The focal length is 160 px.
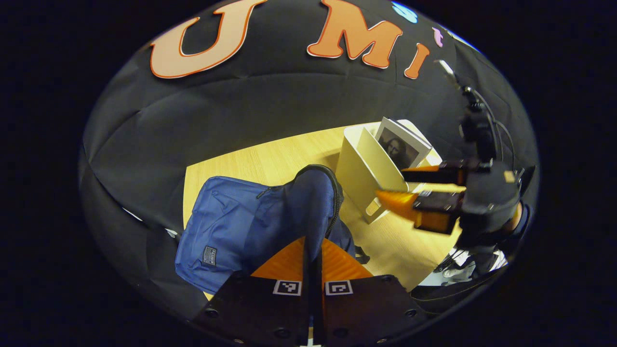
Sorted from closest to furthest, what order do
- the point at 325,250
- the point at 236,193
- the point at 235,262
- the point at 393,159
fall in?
the point at 325,250 < the point at 235,262 < the point at 236,193 < the point at 393,159

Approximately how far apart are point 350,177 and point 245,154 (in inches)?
15.82

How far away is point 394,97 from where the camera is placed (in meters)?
0.595

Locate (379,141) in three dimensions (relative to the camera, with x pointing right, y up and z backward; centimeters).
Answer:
(21.6, 12.3, -42.4)

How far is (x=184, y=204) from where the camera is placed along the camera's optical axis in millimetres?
399

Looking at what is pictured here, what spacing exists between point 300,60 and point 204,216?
1.706ft

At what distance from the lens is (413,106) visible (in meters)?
0.719

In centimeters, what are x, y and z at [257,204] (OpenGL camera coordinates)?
(-11.6, -7.0, -33.0)

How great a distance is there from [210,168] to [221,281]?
18.09 inches

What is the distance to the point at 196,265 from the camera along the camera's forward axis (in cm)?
19.6

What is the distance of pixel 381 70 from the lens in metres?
0.422

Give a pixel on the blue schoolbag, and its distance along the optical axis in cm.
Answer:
(226,226), 28.0 cm

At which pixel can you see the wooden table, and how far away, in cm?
(270, 161), 54.8 cm

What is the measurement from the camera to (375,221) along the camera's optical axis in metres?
0.416

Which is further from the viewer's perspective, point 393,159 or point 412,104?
point 412,104

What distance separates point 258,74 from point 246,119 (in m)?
0.180

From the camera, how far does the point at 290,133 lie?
610mm

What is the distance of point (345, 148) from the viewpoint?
397 millimetres

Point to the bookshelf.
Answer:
(356,178)

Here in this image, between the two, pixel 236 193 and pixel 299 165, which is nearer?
pixel 236 193
